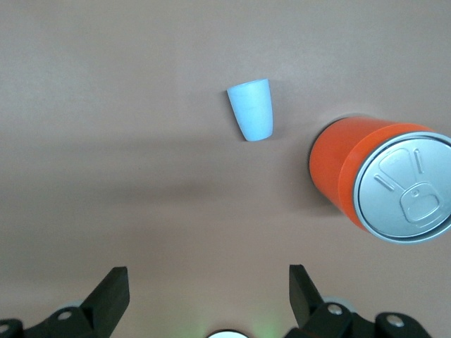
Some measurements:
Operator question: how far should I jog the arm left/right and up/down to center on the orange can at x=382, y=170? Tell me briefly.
Move the gripper 8.9 inches right and 1.4 inches up.
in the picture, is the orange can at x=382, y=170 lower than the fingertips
No.
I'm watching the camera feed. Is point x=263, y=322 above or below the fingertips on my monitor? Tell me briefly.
In the frame, point x=263, y=322 is below the fingertips.
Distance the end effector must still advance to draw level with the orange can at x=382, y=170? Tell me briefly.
8.3 inches in the pointing direction.
